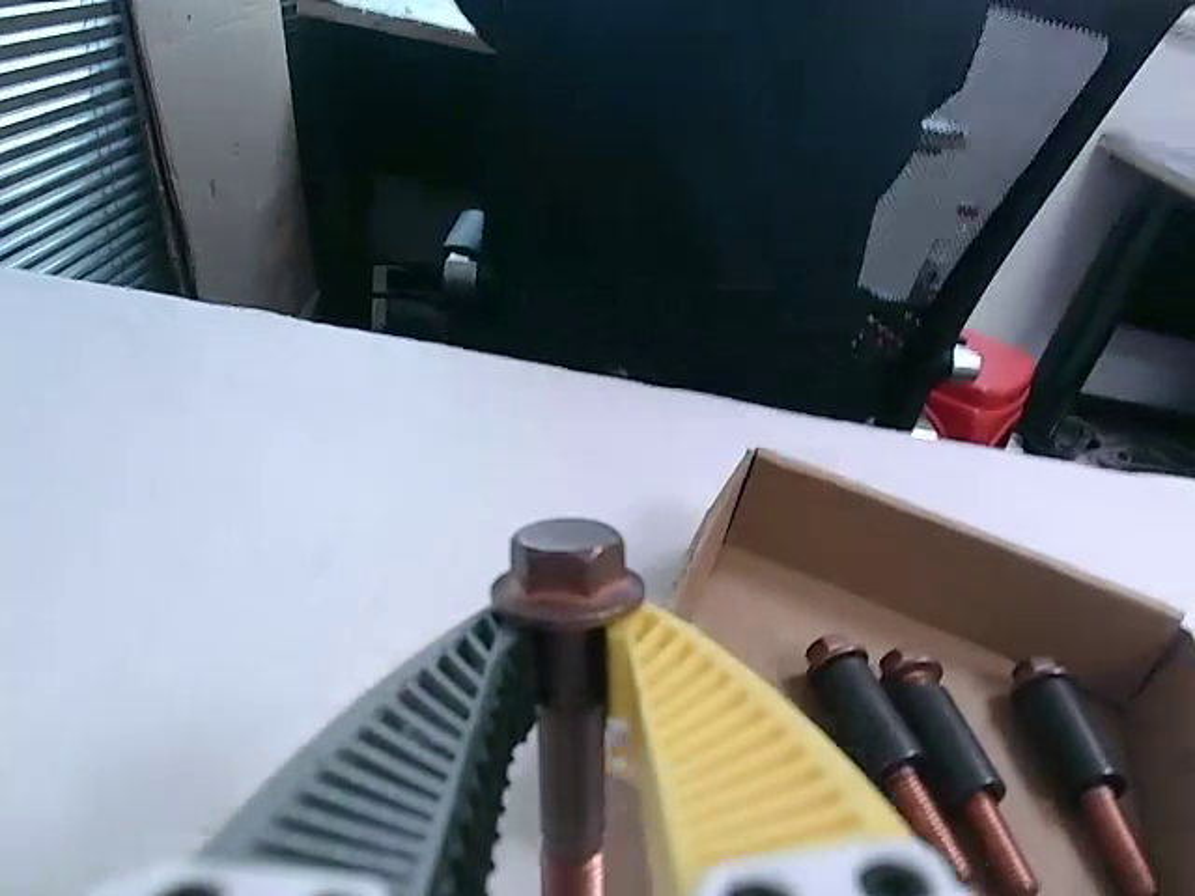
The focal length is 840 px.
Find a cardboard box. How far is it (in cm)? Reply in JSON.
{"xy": [803, 555], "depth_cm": 33.1}
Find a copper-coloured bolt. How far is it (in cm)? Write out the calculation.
Pixel: (960, 773)
Opposite edges: (933, 788), (989, 758)
Span in the image = √((989 − 933)² + (788 − 758)²) = 64 px
Real span ≈ 1.8 cm
Distance = focal length × real span ÷ span in the image = 840 × 1.8 ÷ 64 = 23.6 cm
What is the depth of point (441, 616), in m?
0.29
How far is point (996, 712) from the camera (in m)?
0.29
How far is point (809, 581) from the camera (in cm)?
33.3
